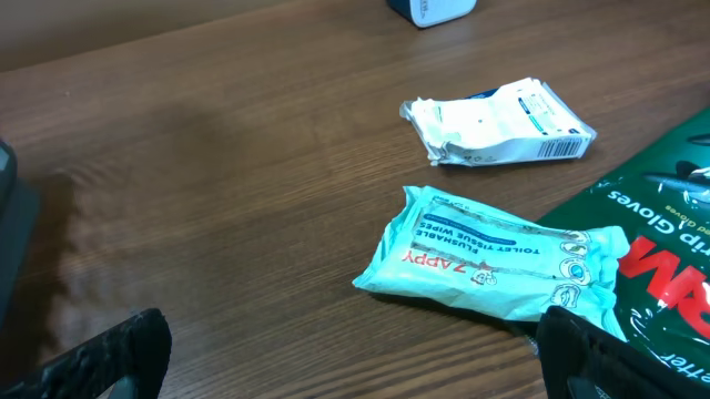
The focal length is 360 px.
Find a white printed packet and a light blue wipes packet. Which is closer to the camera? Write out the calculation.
White printed packet: pixel (508, 125), depth ~ 26.1 cm
Light blue wipes packet: pixel (464, 255), depth ~ 18.3 cm
Depths: 18.3 < 26.1
Answer: light blue wipes packet
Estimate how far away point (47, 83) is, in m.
0.435
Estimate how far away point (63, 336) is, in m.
0.216
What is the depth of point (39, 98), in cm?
41.3
